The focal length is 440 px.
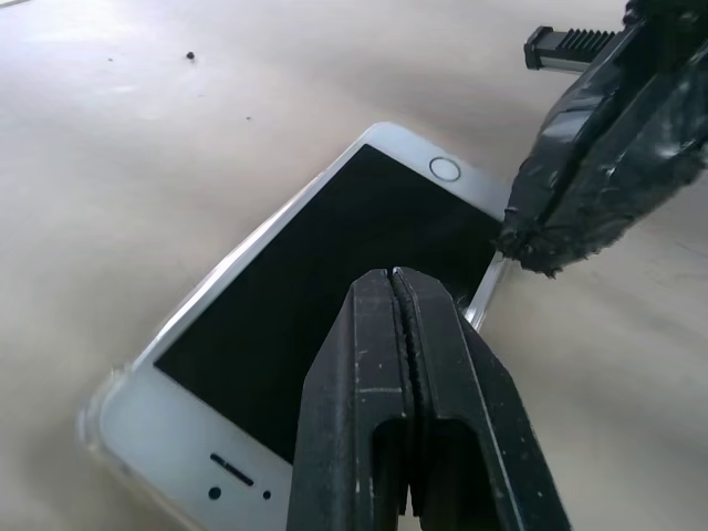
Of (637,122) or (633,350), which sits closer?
(637,122)

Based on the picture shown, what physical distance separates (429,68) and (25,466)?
201 millimetres

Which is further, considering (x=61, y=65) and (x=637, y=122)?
(x=61, y=65)

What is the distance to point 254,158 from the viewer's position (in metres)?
0.148

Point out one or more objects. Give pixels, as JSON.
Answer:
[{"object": "white black-screened smartphone", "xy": [333, 278]}, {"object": "clear thin plastic case", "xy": [93, 425]}]

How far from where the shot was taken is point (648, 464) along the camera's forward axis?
0.104m

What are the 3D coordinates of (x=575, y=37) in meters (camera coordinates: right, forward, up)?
(0.071, 0.137, 0.073)

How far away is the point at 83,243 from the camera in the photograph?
0.120 meters

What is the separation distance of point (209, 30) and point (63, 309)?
5.86 inches

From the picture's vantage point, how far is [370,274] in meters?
0.090

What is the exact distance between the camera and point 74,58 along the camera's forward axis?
0.171 m

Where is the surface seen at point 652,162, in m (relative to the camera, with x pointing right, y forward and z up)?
(0.064, 0.093, 0.023)

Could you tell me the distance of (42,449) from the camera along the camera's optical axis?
89 millimetres

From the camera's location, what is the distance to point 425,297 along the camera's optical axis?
0.245 feet

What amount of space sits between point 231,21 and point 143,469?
0.648ft

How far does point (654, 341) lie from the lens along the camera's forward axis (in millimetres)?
127

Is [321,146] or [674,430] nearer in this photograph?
[674,430]
